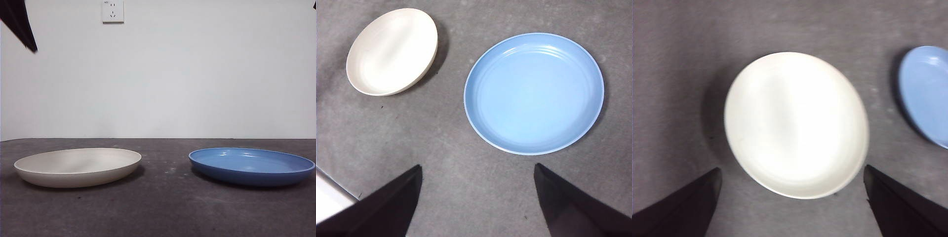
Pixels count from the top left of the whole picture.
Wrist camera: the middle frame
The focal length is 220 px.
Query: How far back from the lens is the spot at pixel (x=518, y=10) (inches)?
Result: About 16.5 in from the camera.
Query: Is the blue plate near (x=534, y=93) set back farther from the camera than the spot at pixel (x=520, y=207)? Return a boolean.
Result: True
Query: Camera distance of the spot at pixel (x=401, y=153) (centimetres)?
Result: Close to 37.6 cm.
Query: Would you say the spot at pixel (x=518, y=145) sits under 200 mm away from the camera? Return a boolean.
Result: False
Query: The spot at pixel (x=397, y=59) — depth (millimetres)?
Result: I'd say 449 mm.
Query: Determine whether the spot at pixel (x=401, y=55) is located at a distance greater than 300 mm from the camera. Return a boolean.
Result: True
